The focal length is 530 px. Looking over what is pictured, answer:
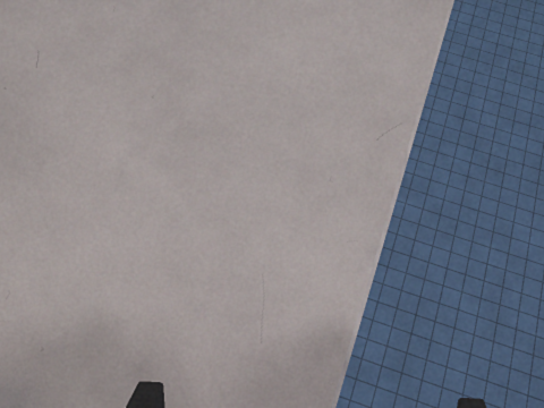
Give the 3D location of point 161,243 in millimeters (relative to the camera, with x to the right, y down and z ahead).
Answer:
(-49, 17, 240)

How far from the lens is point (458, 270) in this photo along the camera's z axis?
3.332 ft

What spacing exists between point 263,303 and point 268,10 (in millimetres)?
172

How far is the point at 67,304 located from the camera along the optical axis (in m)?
0.227

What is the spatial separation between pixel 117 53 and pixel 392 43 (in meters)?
0.150

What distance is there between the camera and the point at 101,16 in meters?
0.302

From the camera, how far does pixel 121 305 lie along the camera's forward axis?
0.227 meters

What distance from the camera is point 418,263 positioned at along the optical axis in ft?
3.352

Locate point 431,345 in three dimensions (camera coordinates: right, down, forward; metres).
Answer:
(0.288, 0.255, 0.950)

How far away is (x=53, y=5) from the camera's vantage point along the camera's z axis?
12.02 inches

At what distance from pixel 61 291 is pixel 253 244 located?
0.082 meters

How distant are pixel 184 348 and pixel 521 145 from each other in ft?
3.664

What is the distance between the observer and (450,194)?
1.092 meters

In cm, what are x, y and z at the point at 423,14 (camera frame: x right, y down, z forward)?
(8.8, -11.1, 30.8)

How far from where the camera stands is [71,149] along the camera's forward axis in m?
0.262

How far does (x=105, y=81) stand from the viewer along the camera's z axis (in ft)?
0.923
